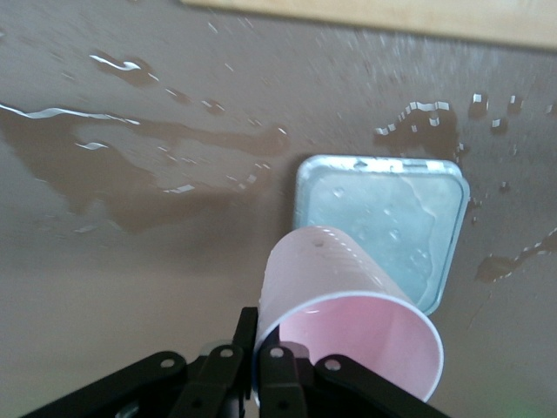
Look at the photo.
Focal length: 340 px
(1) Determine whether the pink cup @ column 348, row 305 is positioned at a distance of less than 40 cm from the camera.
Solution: Yes.
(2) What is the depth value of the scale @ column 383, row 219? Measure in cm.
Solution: 28.2 cm.
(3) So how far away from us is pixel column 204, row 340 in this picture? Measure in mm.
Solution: 363 mm.
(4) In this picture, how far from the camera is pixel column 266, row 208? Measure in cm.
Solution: 31.3 cm.
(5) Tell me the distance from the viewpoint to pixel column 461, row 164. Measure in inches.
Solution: 12.3 in.
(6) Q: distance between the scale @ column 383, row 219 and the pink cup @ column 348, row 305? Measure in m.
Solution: 0.111 m.
